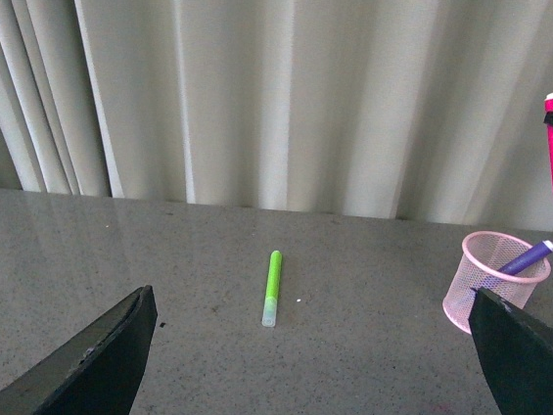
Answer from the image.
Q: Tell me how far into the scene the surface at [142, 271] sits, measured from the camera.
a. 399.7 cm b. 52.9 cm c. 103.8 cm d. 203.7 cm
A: b. 52.9 cm
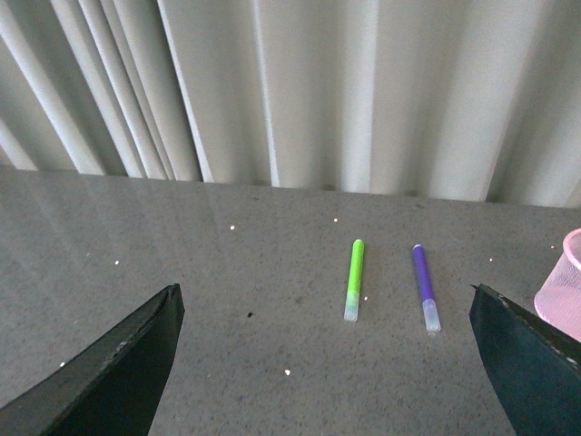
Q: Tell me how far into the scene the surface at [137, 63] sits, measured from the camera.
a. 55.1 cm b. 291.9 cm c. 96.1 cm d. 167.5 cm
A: a. 55.1 cm
